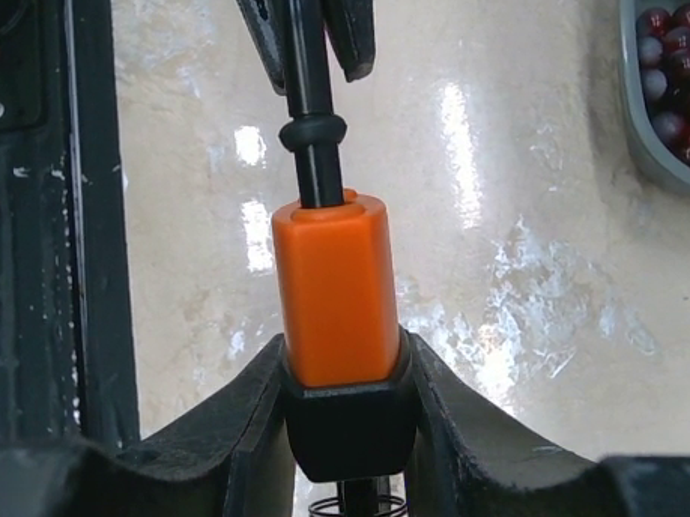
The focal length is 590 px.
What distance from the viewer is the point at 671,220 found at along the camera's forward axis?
1.215 ft

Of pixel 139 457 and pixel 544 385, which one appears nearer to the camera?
pixel 139 457

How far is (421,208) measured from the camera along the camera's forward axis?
0.39 m

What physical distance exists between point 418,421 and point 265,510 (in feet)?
0.10

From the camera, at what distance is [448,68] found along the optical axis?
0.41m

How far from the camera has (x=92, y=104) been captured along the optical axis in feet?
1.45

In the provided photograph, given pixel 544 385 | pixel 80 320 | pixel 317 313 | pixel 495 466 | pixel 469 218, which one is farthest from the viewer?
pixel 80 320

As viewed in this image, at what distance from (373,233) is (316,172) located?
0.045 ft

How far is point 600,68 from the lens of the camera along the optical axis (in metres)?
0.39

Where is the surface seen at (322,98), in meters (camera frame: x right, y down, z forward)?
(-0.004, -0.026, 0.097)

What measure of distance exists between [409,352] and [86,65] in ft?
1.39

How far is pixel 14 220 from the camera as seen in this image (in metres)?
0.43

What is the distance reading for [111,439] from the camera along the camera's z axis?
1.295 ft

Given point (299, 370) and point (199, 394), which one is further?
point (199, 394)

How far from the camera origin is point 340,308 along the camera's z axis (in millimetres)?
91

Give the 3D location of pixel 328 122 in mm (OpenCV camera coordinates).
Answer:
(-3, -21, 94)

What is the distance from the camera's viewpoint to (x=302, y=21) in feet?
0.32

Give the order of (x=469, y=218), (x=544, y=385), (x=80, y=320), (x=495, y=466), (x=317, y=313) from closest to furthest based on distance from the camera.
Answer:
(x=495, y=466), (x=317, y=313), (x=544, y=385), (x=469, y=218), (x=80, y=320)

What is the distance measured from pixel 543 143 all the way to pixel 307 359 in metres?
0.34

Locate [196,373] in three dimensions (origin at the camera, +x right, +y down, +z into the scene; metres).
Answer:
(-0.099, 0.077, 0.394)

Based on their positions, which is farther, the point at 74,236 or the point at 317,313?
the point at 74,236

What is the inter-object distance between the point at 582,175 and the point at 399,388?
1.086ft

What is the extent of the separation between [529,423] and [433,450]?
0.31 m
